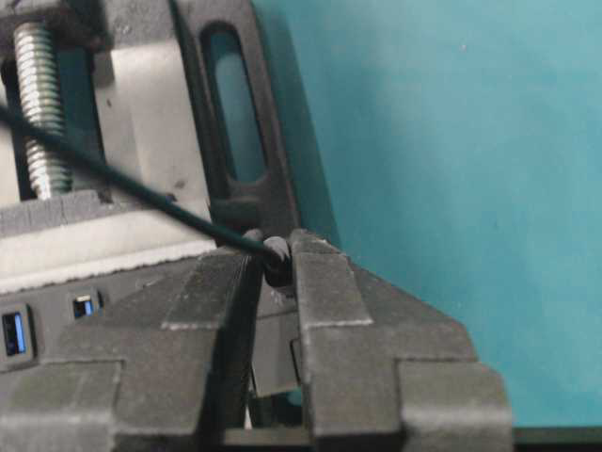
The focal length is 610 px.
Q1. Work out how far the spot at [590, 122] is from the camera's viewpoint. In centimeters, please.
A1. The z-distance from the camera to the spot at [590, 122] is 26.1 centimeters.

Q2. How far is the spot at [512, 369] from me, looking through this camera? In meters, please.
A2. The spot at [512, 369] lies at roughly 0.241 meters from the camera.

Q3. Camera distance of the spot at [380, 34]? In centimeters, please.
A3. The spot at [380, 34] is at a depth of 26.5 centimeters.

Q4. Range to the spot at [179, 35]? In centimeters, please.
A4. Measured from the camera, the spot at [179, 35] is 23.6 centimeters away.

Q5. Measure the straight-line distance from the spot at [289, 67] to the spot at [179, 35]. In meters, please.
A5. Measured point to point, the spot at [289, 67] and the spot at [179, 35] are 0.049 meters apart.

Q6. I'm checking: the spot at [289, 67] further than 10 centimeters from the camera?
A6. yes

